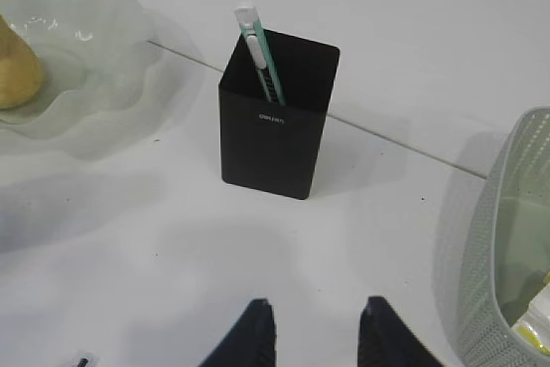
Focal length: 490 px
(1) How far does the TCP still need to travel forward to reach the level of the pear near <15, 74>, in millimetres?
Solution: 310
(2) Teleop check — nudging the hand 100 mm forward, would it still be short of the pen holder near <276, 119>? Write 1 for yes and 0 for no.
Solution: 1
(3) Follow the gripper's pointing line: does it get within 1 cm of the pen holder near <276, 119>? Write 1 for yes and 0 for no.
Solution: 0
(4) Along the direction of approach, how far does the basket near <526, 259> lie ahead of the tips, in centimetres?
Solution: 24.1
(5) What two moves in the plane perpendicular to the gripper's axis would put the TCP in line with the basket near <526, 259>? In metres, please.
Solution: 0.177 to the right and 0.128 down
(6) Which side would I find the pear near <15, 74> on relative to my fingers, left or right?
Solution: left
